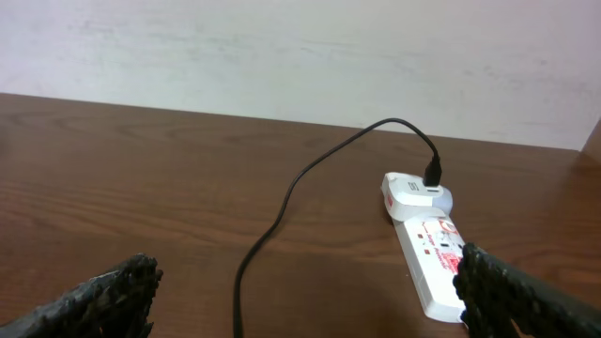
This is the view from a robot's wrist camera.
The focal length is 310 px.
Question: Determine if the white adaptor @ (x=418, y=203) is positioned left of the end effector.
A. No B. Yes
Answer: A. No

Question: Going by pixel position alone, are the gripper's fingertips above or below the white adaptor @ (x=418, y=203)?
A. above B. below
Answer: B. below

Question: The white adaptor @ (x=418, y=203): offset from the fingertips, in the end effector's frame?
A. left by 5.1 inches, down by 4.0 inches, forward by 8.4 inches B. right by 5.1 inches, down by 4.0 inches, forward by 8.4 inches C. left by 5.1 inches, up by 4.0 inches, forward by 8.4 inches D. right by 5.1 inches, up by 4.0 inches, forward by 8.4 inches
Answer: B. right by 5.1 inches, down by 4.0 inches, forward by 8.4 inches

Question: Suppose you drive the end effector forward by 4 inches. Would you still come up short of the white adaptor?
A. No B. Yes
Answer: B. Yes

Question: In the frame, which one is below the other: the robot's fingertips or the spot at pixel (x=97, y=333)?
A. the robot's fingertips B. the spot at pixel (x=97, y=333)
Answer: B. the spot at pixel (x=97, y=333)

